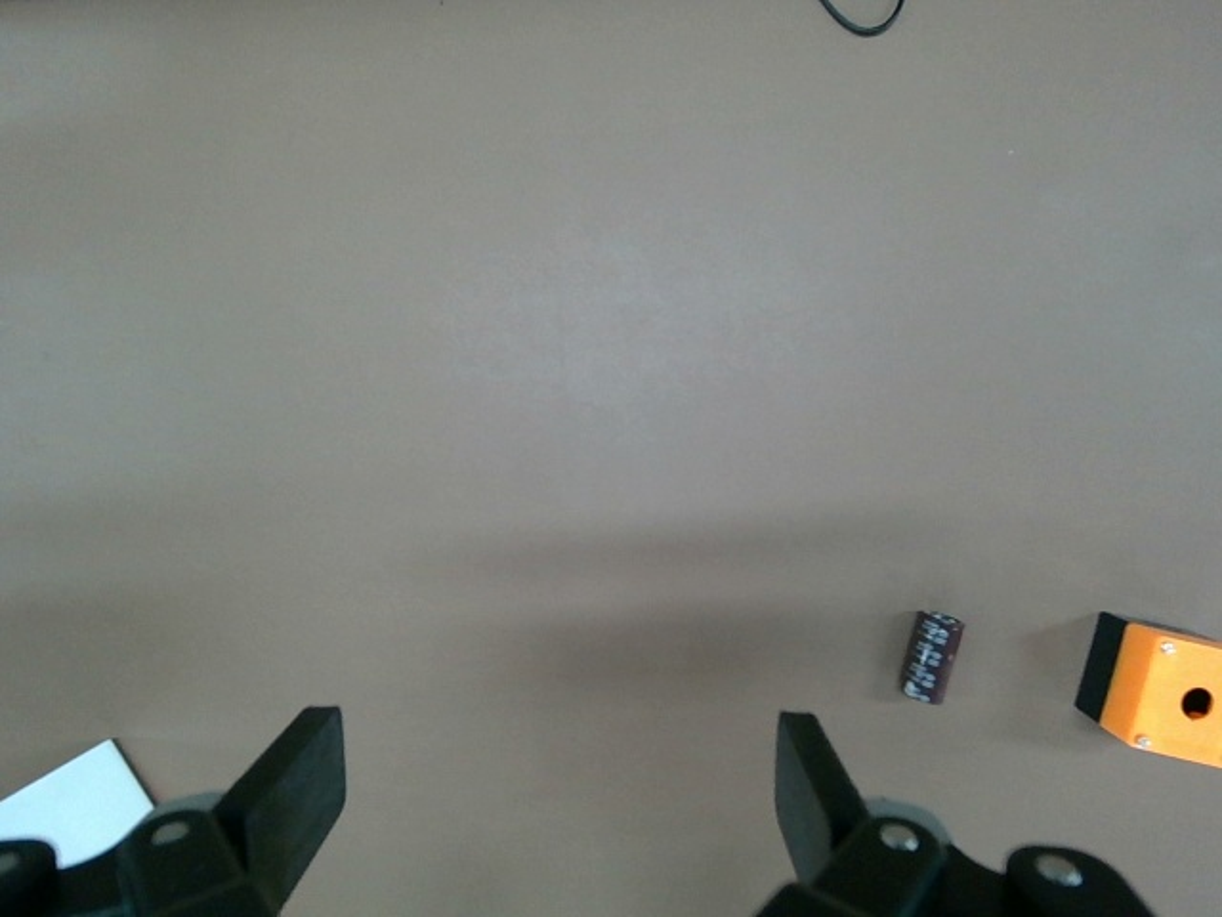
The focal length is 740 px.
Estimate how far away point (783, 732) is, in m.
0.141
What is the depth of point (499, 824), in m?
0.575
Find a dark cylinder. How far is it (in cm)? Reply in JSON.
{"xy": [934, 660], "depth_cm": 52.5}
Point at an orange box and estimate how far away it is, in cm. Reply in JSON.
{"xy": [1158, 690], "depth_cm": 48.4}
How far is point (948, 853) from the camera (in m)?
0.104
